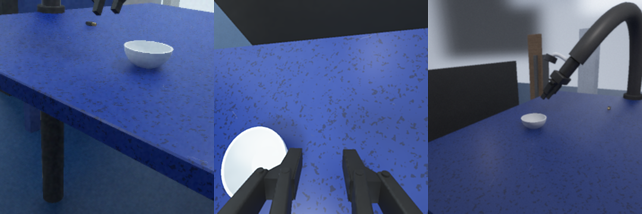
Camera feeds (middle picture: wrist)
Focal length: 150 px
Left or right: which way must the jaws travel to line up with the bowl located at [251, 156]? My answer: left.
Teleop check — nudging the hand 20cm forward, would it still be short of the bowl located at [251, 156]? no
